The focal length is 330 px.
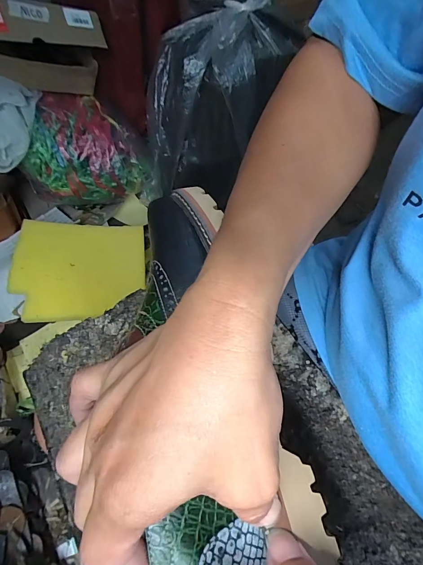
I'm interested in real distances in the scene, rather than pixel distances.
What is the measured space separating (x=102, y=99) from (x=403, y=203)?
75.5 centimetres

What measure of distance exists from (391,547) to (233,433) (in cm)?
21.5

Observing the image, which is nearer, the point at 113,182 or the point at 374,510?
the point at 374,510

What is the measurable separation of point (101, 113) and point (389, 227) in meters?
0.711

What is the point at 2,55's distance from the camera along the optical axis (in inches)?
21.78

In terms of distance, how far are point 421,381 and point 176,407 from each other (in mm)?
159

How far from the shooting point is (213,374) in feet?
0.421

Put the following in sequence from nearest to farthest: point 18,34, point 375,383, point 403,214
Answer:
point 403,214 < point 375,383 < point 18,34

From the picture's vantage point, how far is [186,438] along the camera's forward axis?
0.123 m

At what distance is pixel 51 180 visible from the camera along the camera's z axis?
707 millimetres

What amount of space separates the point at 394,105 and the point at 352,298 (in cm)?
13.3

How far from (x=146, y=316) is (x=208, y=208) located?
93mm

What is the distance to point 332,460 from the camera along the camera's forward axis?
0.265 m

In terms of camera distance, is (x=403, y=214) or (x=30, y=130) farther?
(x=30, y=130)

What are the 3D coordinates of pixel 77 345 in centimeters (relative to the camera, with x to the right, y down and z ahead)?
(-13.8, 6.4, 33.5)

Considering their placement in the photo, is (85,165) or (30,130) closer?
(30,130)

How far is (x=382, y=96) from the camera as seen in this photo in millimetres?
207

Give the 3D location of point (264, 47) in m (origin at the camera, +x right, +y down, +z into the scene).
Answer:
(0.098, -0.437, 0.606)

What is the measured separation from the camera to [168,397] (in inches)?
5.13

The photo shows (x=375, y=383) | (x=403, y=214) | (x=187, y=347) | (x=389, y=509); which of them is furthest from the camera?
(x=389, y=509)

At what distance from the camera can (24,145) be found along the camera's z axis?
2.005ft

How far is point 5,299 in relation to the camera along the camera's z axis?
73.9cm

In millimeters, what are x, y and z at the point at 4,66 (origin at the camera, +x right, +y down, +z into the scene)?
(-365, -381, 576)
